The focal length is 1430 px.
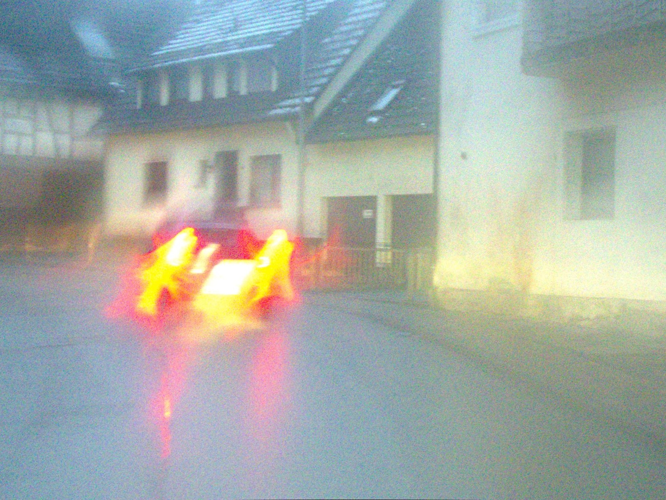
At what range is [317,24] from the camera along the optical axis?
122 feet

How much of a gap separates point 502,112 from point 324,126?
13.8m

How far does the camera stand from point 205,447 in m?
9.40

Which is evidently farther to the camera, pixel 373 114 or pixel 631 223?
pixel 373 114

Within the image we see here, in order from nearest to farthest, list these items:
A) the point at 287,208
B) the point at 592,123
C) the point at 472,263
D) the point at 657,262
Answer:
the point at 657,262
the point at 592,123
the point at 472,263
the point at 287,208

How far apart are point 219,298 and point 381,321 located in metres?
2.63

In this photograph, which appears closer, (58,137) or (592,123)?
(592,123)

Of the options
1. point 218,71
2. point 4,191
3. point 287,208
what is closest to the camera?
point 287,208

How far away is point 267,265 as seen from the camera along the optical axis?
19.9m

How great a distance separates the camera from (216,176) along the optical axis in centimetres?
3926

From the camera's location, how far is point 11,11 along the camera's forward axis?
4540 centimetres

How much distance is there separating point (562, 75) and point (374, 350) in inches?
190

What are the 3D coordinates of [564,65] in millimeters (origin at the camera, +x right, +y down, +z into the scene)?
(2966, -2349, 18266)

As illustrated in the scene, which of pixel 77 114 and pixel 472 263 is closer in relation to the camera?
pixel 472 263

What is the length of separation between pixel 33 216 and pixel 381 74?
1358 cm

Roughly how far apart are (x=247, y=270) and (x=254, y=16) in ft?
75.1

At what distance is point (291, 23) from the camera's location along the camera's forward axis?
38.1m

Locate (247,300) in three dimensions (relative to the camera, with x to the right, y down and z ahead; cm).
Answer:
(-118, 69, 1979)

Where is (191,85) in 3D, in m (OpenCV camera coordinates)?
(-4.09, -4.71, 41.16)

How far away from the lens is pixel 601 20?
1765cm

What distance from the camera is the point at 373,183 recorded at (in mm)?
33685

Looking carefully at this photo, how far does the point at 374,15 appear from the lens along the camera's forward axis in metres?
36.7

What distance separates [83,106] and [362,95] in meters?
13.4
